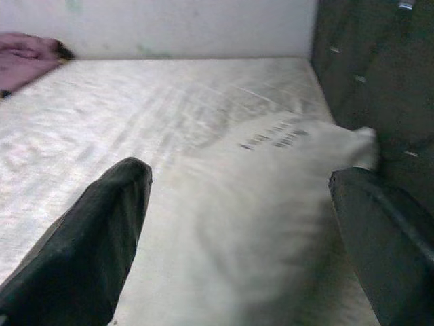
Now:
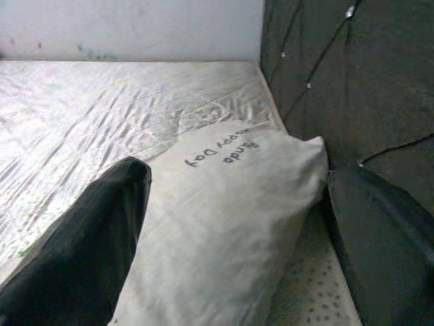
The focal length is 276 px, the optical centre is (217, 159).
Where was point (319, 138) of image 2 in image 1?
[368, 129]
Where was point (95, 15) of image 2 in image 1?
[155, 17]
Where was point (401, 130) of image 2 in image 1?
out of view
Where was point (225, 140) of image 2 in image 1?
[276, 128]
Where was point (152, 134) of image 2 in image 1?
[205, 124]
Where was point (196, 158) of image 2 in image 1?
[250, 142]
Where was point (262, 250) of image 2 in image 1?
[310, 224]
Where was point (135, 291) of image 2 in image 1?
[201, 243]
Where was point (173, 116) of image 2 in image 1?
[224, 109]
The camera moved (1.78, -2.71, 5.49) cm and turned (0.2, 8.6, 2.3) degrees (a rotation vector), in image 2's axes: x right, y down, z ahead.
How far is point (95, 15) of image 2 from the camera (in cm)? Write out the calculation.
In image 1: (155, 17)
Lens distortion: small
Corrected for the turn = (155, 17) rotated by (-0.2, -8.6, -2.3) degrees = (104, 15)
Shift in x = 104 - 95 = 9 px, too small to triangulate
Estimated depth ≈ 119.3 cm
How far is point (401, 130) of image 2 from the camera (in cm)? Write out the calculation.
In image 1: out of view, so can't triangulate
Estimated depth ≈ 31.8 cm
